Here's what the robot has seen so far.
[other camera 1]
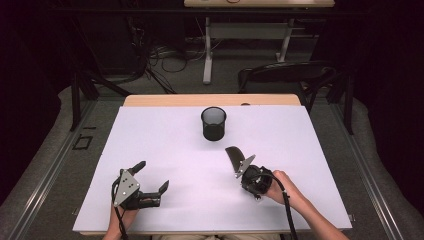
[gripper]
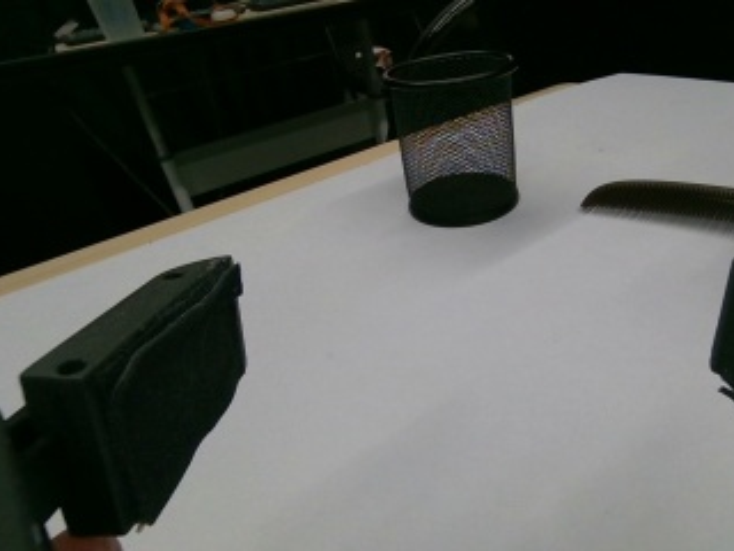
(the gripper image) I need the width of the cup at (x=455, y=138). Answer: About 2.9 inches.
